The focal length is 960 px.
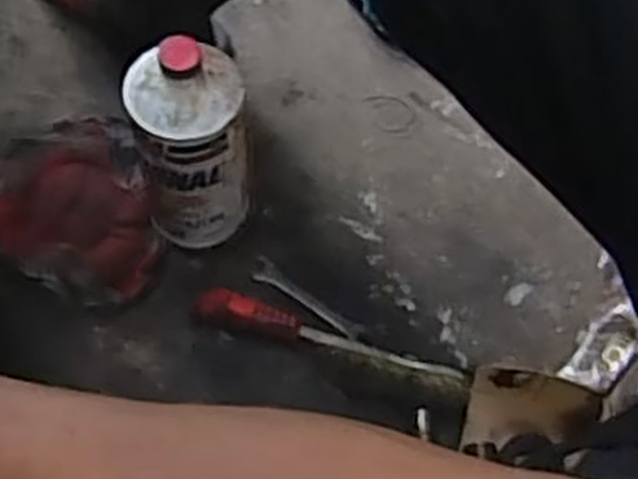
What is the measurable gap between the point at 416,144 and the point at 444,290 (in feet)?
0.49

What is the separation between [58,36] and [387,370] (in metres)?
0.46

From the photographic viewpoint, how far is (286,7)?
973mm

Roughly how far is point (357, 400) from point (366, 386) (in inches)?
0.57

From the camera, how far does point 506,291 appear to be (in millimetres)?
835

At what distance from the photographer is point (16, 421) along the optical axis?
354 millimetres

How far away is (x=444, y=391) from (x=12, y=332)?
13.90 inches

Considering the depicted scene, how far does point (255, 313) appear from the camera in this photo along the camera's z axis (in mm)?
795

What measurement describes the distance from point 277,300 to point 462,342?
0.16 meters

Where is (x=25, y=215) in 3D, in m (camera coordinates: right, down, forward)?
(-0.257, -0.020, 0.835)

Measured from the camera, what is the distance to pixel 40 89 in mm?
909

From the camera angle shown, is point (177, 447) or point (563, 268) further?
point (563, 268)

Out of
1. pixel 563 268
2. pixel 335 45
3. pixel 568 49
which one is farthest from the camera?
pixel 335 45

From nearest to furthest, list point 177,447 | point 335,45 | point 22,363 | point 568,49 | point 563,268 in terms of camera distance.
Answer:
1. point 177,447
2. point 568,49
3. point 22,363
4. point 563,268
5. point 335,45

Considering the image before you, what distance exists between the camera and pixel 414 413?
0.76 m

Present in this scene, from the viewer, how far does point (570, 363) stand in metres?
0.79

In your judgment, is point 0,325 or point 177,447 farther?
point 0,325

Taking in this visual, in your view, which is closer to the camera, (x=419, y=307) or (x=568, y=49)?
(x=568, y=49)

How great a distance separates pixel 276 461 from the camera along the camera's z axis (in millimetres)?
329

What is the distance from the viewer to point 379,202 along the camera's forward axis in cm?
87.4

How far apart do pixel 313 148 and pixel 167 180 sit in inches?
7.79

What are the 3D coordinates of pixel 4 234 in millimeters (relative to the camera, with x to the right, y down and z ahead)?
(-272, -3, 825)

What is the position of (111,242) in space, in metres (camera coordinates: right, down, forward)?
(-0.177, 0.004, 0.814)
